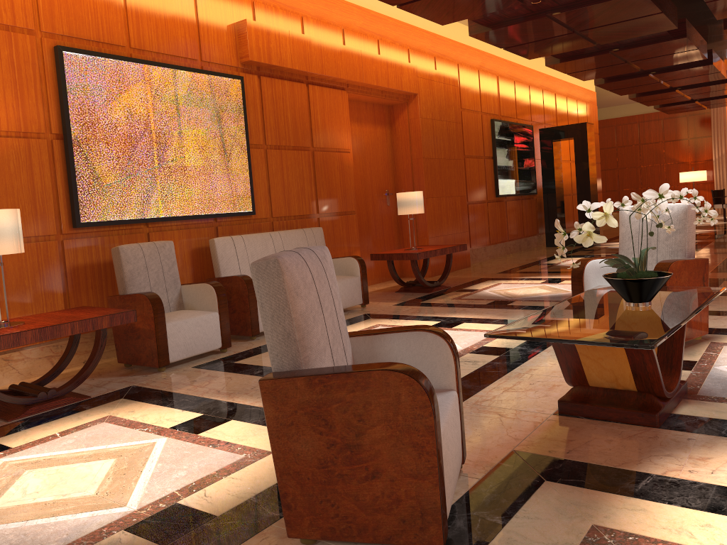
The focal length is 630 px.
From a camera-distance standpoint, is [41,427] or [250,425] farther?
[41,427]

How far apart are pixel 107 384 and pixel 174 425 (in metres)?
1.28

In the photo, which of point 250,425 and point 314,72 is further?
point 314,72

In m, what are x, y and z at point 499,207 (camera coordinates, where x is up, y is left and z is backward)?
(0.75, -2.57, -11.88)

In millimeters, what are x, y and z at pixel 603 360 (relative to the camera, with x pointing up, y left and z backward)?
(-544, -1148, -3014)

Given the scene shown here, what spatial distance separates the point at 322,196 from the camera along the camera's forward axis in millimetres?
7674

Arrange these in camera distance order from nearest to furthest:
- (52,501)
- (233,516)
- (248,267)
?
(233,516)
(52,501)
(248,267)

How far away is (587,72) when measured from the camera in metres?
11.6

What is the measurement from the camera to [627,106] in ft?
75.5

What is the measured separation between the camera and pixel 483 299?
6995 mm

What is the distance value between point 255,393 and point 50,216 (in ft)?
7.74

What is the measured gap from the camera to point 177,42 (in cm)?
599

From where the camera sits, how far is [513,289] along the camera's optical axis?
758cm

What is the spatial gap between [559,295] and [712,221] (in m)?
3.78

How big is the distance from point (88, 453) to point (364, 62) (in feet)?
20.6

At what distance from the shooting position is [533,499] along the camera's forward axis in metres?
2.28

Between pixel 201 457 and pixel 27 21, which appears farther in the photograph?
pixel 27 21

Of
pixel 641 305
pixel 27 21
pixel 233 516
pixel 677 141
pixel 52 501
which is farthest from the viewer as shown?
pixel 677 141

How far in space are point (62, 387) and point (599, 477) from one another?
3311 mm

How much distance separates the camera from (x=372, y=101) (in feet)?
29.8

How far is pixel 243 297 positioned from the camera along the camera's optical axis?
562 centimetres

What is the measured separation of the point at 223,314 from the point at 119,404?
1381 millimetres

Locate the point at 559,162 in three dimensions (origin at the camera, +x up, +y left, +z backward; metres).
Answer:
(1.81, -4.15, -13.33)
